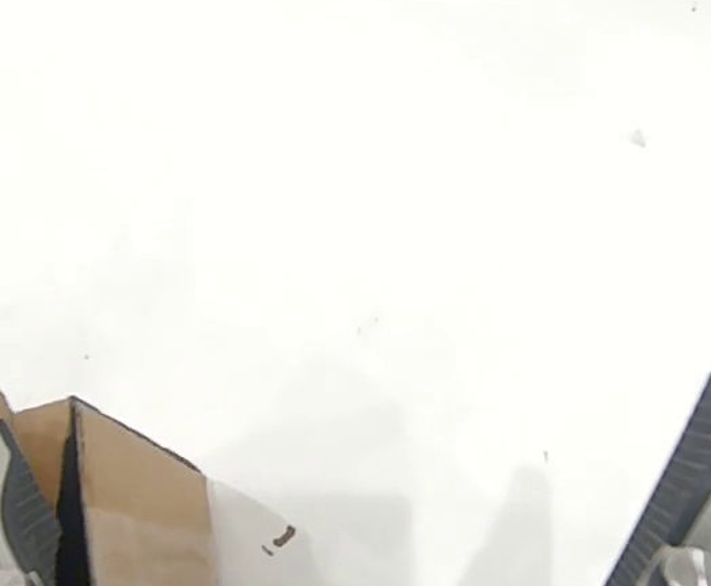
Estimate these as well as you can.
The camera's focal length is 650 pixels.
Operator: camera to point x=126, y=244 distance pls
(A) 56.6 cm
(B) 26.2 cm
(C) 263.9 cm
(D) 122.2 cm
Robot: (B)
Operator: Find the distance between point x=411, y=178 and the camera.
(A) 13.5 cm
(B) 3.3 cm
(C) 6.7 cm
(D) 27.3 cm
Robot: (D)
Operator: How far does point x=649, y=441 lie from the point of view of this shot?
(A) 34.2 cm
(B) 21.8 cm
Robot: (B)
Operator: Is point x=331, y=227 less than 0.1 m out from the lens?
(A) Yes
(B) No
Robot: (B)
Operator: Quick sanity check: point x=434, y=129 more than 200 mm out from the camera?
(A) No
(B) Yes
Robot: (B)
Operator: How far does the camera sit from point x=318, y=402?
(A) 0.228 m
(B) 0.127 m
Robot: (A)
